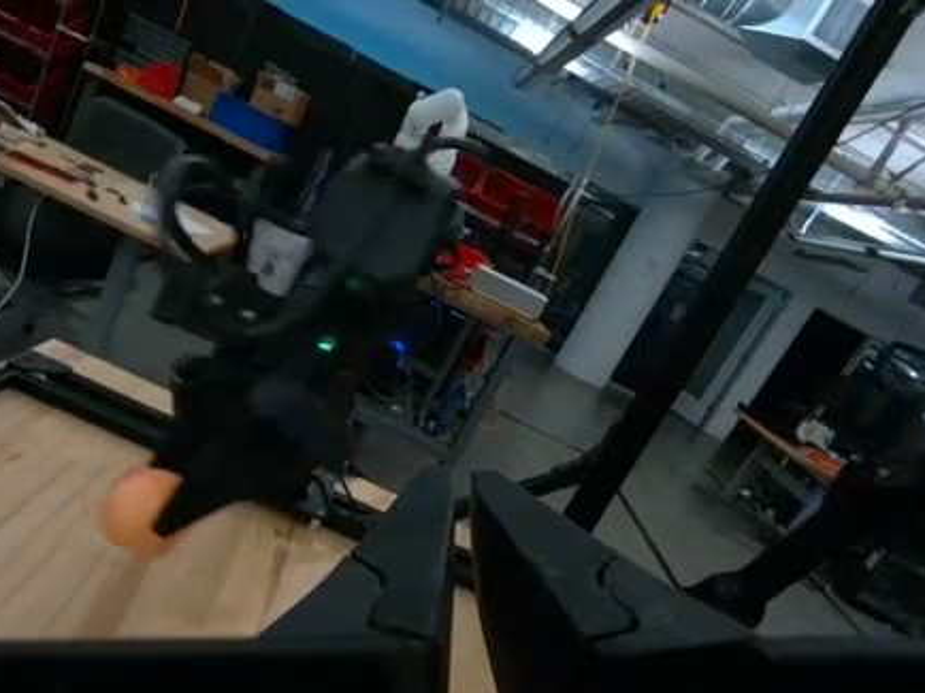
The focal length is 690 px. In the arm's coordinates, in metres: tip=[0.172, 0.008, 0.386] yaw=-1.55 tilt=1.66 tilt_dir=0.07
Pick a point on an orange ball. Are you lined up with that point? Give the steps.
Orange ball: pixel (143, 491)
Where the gripper would land, going straight down: below the image
Gap right in the image ≈ -0.091 m
Gap up in the image ≈ 0.253 m
Image right, in the arm's axes = (cos(yaw), sin(yaw)) = (cos(-1.55), sin(-1.55)) = (0.021, -1.000)
Image up, in the arm's axes = (-sin(yaw), cos(yaw)) = (1.000, 0.021)
Move = gap right × image right + gap up × image up = -0.091 × (0.021, -1.000) + 0.253 × (1.000, 0.021) = (0.251, 0.096) m
Target = tip + move = (0.172, 0.008) + (0.251, 0.096) = (0.423, 0.104) m
Length of the move = √(0.251² + 0.096²) = 0.269 m
Lined up (within 0.02 m)? 0.269 ≥ 0.02, so no
